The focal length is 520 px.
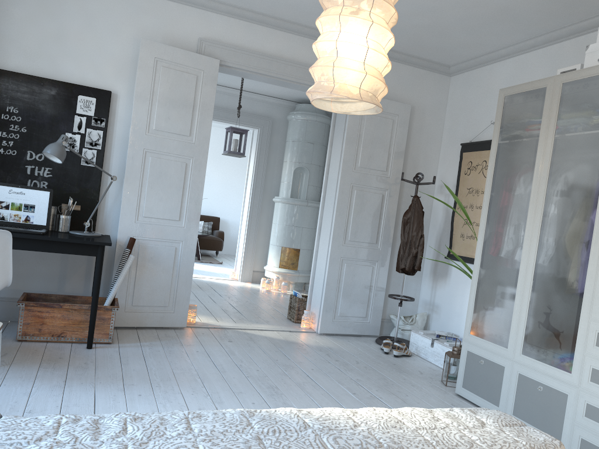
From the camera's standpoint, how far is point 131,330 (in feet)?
14.0

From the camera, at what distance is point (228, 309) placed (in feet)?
18.5

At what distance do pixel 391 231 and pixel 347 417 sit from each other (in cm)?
391

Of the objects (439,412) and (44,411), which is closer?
(439,412)

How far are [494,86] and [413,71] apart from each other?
0.84 metres

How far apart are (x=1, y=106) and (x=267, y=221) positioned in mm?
4494

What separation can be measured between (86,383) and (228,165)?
9049 millimetres

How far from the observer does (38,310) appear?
11.8 ft

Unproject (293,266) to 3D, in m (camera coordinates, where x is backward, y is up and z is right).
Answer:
(-7.52, -0.47, -0.09)

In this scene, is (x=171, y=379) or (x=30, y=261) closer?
(x=171, y=379)

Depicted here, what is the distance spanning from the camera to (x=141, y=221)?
13.9 ft

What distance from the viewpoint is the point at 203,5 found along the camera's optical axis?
438cm

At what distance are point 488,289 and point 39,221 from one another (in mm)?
4648

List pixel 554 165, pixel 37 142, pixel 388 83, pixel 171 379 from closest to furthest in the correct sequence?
pixel 171 379
pixel 37 142
pixel 388 83
pixel 554 165

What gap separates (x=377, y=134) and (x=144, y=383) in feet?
10.4

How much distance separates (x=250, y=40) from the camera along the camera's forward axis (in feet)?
15.1

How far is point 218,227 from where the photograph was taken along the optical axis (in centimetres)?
1147

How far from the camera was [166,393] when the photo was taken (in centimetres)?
299

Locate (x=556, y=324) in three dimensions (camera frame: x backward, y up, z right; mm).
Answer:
(-4935, -858, 2446)

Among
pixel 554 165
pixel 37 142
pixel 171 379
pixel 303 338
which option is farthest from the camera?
pixel 554 165

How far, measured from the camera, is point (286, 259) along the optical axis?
752 cm

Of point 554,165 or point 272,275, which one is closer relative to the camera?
point 554,165

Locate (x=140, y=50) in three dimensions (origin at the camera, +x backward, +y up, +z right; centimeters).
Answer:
(-411, 145, -126)
